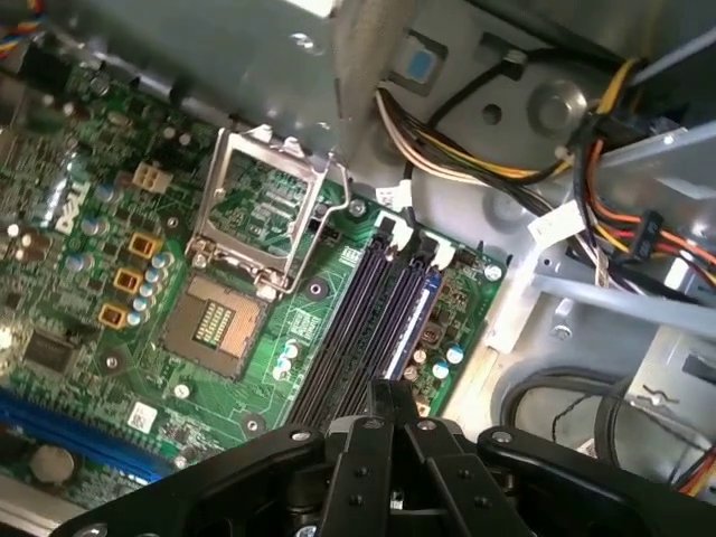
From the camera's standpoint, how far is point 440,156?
20.6cm

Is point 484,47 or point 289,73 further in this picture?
point 484,47

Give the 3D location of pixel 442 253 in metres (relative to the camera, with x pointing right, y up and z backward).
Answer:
(0.037, 0.009, -0.196)

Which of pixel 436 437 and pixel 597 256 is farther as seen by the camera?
pixel 597 256

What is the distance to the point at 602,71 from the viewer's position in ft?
0.70

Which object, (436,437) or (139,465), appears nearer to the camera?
(436,437)

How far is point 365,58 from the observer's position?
117 mm

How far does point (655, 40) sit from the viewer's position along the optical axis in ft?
0.58

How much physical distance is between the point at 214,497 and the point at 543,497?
0.233 feet

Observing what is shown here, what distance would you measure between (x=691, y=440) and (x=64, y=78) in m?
0.31

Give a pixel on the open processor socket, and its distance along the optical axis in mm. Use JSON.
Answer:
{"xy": [225, 324], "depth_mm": 214}

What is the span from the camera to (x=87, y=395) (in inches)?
8.52

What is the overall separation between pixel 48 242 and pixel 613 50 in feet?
0.91

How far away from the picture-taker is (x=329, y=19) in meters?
0.07

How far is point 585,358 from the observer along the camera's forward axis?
0.23 meters

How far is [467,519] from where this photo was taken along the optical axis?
73 mm

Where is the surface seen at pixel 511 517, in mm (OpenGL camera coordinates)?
(25, -41, -73)

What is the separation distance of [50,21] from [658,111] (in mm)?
224
